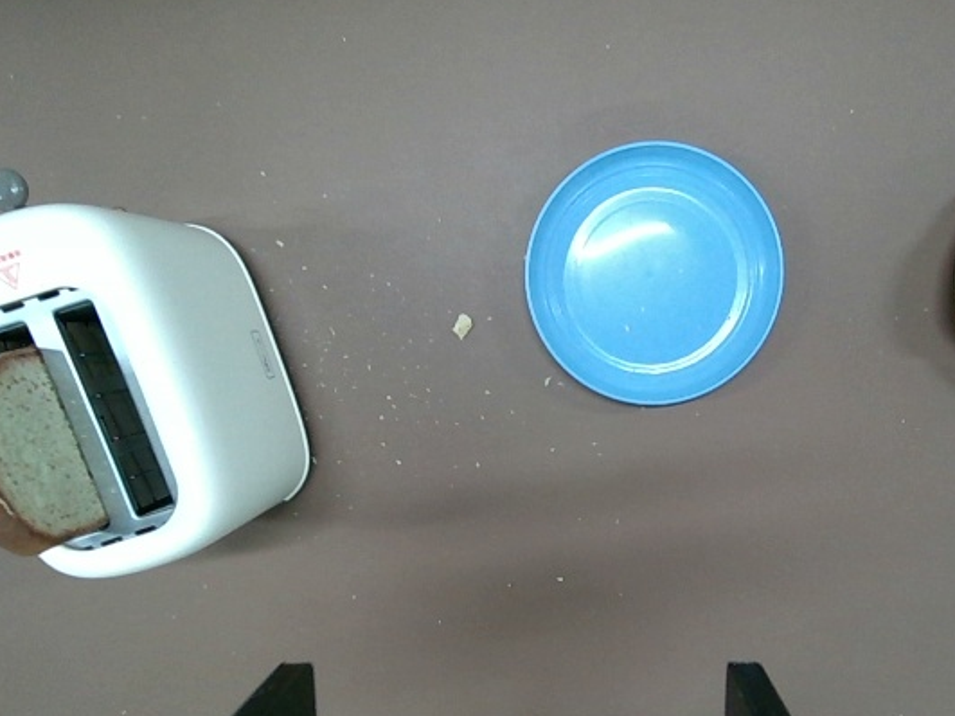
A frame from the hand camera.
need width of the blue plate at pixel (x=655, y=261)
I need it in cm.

Approx. 19.7 centimeters.

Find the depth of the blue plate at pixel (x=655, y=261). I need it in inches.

Approx. 21.4 inches.

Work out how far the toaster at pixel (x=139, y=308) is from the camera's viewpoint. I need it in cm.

Approx. 40.1 centimeters.

